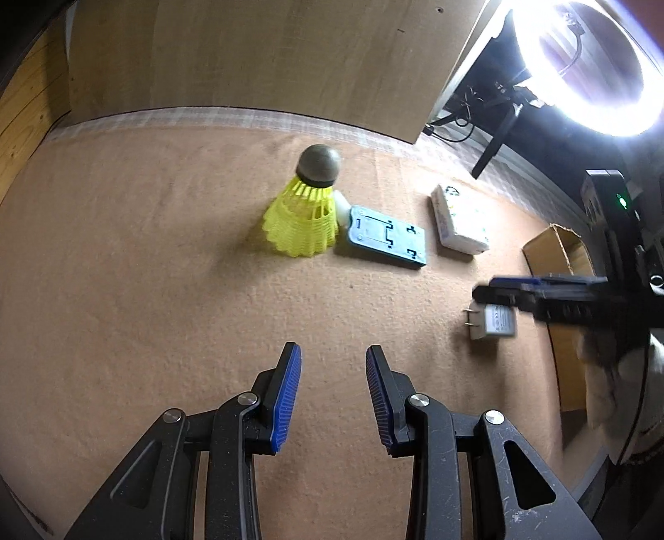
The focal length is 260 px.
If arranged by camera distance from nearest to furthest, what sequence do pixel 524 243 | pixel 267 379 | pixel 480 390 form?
1. pixel 267 379
2. pixel 480 390
3. pixel 524 243

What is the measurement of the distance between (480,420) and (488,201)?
1.228 feet

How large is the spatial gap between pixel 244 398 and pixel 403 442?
0.176ft

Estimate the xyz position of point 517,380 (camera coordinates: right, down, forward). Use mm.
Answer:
(213, 116, 220)

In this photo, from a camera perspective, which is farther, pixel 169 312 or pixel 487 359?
pixel 487 359

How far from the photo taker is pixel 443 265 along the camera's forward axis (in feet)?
0.857

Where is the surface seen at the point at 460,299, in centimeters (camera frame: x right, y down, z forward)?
(13.8, 2.0, 24.9)

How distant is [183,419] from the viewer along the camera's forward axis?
63mm

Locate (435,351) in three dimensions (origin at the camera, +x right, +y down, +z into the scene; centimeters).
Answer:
(9.7, 6.7, 22.0)

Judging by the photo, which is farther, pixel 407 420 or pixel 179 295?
pixel 179 295

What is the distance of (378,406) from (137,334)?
179mm

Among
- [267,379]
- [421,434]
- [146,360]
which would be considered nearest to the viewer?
[421,434]

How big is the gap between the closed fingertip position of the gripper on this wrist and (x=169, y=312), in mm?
132

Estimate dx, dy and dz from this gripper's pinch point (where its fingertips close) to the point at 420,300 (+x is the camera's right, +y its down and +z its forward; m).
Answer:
(0.085, -0.016, 0.105)

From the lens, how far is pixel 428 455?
2.07 inches

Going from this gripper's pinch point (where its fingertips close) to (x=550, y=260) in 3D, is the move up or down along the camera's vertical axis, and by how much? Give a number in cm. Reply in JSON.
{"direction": "up", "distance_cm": 6.3}

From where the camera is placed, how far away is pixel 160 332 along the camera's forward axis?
16.0cm

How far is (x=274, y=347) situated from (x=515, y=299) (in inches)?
7.88

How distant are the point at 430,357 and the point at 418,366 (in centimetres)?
1.7

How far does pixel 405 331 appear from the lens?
8.62 inches

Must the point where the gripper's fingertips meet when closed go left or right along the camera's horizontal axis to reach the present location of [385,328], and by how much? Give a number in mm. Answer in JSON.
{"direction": "right", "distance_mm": 46}

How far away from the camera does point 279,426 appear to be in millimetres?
73

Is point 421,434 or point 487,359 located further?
point 487,359

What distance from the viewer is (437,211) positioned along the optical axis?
0.285 m

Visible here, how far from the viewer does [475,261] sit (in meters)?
0.275

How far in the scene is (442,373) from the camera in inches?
8.37

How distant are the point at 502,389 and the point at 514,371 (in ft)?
0.098
